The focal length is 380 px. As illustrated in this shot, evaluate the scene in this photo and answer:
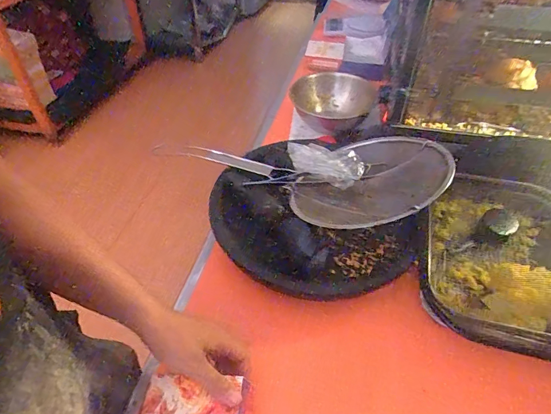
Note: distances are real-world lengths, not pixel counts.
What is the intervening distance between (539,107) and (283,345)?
58.9 centimetres

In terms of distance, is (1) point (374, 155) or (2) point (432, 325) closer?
(2) point (432, 325)

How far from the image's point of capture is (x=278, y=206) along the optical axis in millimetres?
604

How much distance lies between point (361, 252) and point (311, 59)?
0.736 meters

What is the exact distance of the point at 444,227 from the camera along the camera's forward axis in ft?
2.167

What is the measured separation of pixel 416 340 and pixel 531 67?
0.490 meters

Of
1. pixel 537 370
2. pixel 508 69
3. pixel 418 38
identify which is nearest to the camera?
pixel 537 370

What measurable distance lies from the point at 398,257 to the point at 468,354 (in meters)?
0.151

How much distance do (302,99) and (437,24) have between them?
1.114 feet

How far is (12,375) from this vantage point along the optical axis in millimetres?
269

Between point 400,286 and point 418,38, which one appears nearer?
point 400,286

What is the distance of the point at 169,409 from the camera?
0.394m

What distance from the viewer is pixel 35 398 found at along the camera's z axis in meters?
0.287

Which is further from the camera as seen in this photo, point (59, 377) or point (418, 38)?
point (418, 38)

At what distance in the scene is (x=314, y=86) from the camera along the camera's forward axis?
937 millimetres

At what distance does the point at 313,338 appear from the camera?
1.813 feet

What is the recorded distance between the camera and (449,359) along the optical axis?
0.499 meters

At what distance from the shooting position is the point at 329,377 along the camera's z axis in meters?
0.548

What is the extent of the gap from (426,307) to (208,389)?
0.314 m

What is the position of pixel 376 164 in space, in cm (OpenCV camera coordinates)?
(17.4, -7.3, 65.2)

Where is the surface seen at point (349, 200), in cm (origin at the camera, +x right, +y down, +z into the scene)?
(11.6, -1.0, 59.4)

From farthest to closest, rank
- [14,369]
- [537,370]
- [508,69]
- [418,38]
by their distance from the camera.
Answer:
[418,38], [508,69], [537,370], [14,369]

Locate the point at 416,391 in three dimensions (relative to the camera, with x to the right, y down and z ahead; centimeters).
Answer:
(18.9, 24.7, 50.8)
